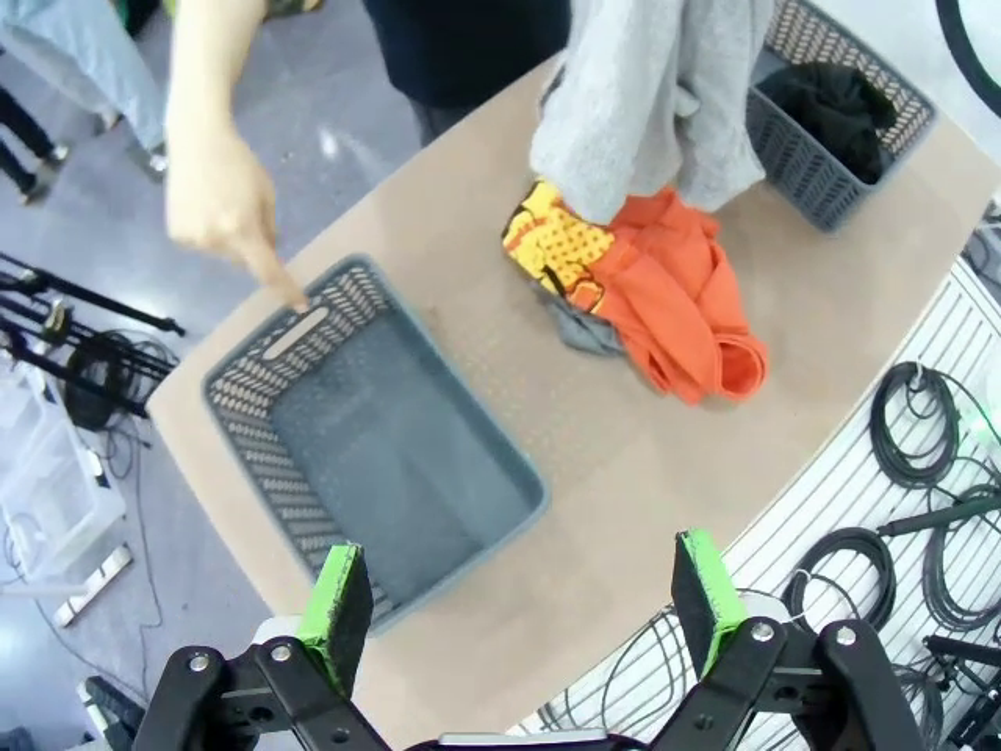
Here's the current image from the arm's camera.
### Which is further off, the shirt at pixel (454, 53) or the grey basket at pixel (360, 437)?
shirt

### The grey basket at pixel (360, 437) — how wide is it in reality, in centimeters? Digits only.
32.2

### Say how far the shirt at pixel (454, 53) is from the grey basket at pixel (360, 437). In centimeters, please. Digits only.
54.1

